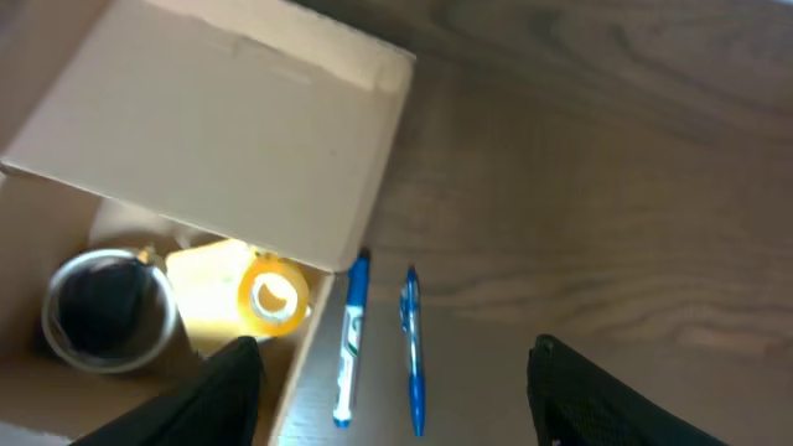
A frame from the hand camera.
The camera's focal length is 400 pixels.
The lateral and vertical move bringing the gripper in line with the box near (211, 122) is 11 cm to the left and 2 cm up.
For the fingertips to be even with the blue pen near (409, 302), the arm must advance 21 cm.
Distance from the fingertips to the tape roll: 22 cm.
Relative to the gripper, the blue pen near (409, 302) is on the right.
